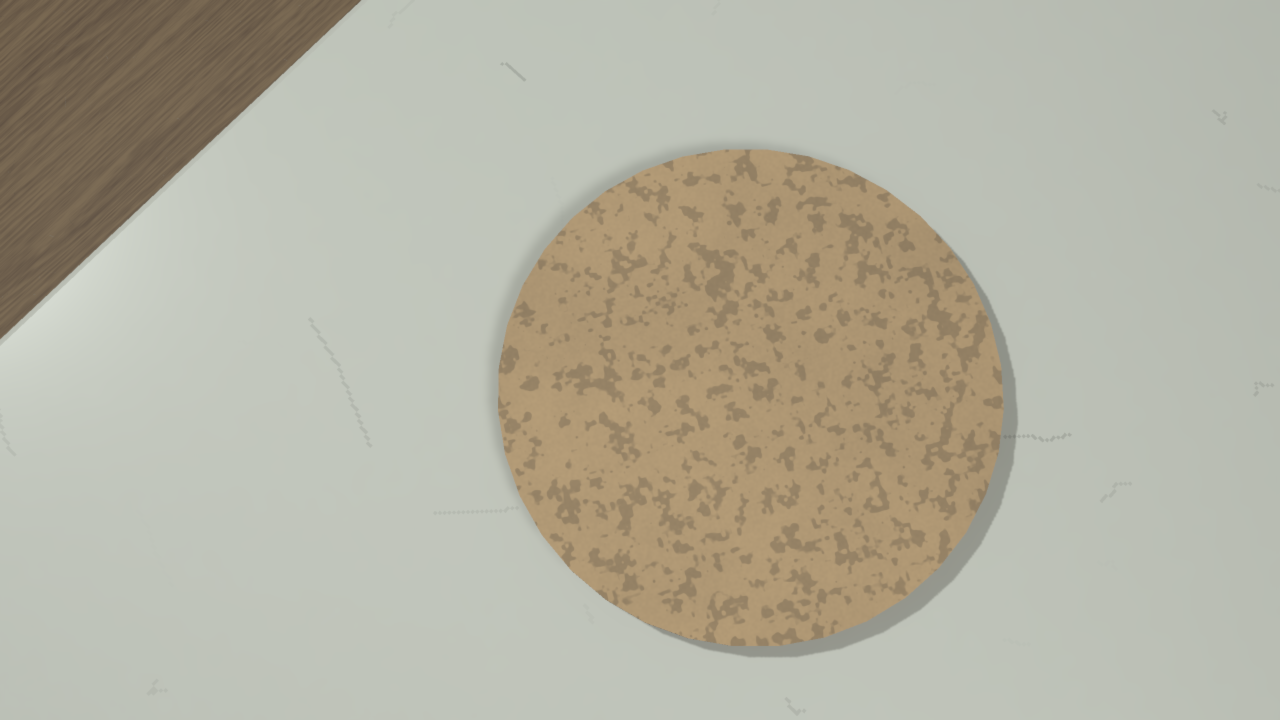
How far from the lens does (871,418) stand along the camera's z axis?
0.802ft

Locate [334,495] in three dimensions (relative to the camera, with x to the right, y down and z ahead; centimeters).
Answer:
(-5.7, 2.5, 24.5)

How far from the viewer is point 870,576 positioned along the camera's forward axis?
0.239 m

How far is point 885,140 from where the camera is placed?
26.0 cm

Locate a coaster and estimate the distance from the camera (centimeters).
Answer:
[750, 397], 24.5 centimeters

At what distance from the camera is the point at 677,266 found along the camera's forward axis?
9.86 inches

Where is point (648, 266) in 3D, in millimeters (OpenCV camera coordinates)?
(2, -18, 250)

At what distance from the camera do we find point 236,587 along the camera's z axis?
242 mm

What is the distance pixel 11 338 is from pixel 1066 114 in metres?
0.210

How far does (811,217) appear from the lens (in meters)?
0.252

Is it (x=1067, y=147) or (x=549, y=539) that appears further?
(x=1067, y=147)

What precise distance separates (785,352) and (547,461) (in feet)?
0.160

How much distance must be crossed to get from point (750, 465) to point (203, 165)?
122mm

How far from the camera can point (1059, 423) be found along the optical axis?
0.249 metres

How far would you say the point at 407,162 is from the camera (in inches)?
10.18

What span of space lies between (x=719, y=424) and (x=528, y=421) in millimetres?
35
